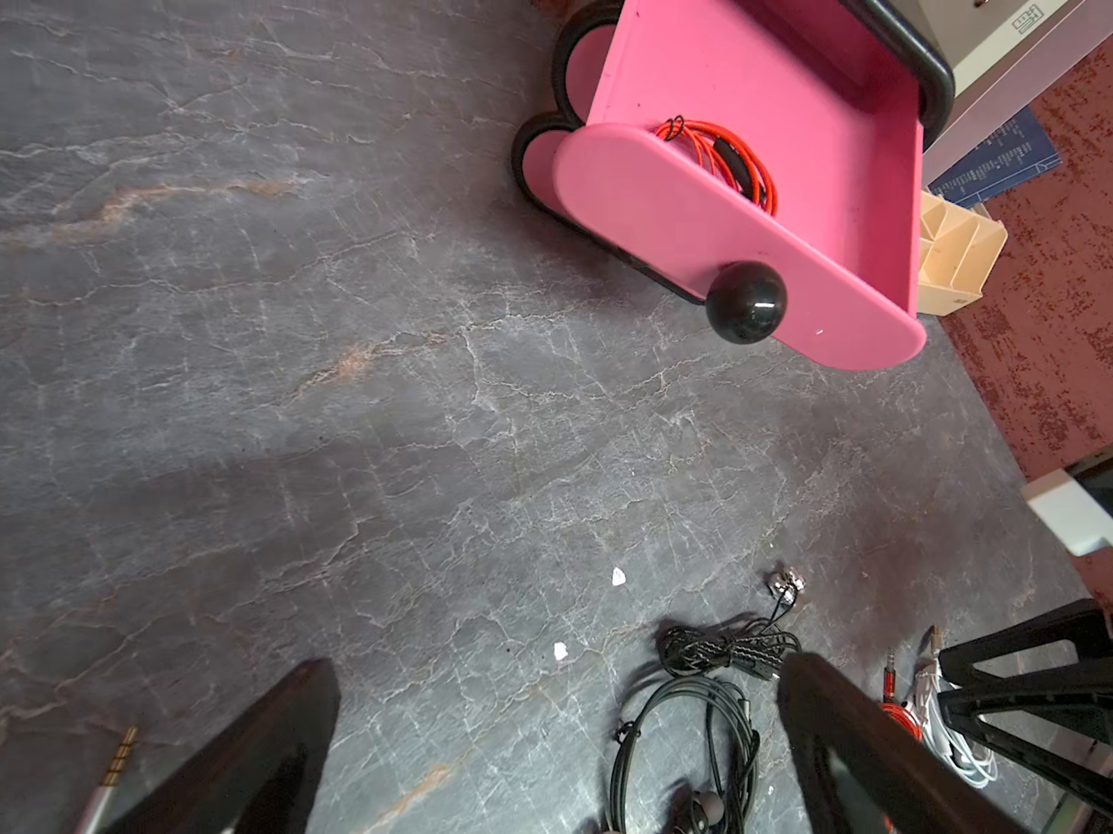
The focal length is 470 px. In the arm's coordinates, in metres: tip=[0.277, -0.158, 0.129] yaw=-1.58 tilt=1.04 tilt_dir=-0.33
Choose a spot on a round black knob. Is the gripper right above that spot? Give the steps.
Round black knob: pixel (748, 293)
Where the gripper would land: (422, 680)
Gap right in the image ≈ 0.077 m
Gap up in the image ≈ 0.120 m
Image right, in the arm's axes = (cos(yaw), sin(yaw)) = (cos(-1.58), sin(-1.58)) = (-0.009, -1.000)
Image up, in the arm's axes = (-sin(yaw), cos(yaw)) = (1.000, -0.009)
Move = gap right × image right + gap up × image up = 0.077 × (-0.009, -1.000) + 0.120 × (1.000, -0.009) = (0.119, -0.078) m
Target = tip + move = (0.277, -0.158) + (0.119, -0.078) = (0.396, -0.236) m
Length of the move = √(0.119² + (-0.078)²) = 0.142 m
Lined up (within 0.02 m)? 0.142 ≥ 0.02, so no
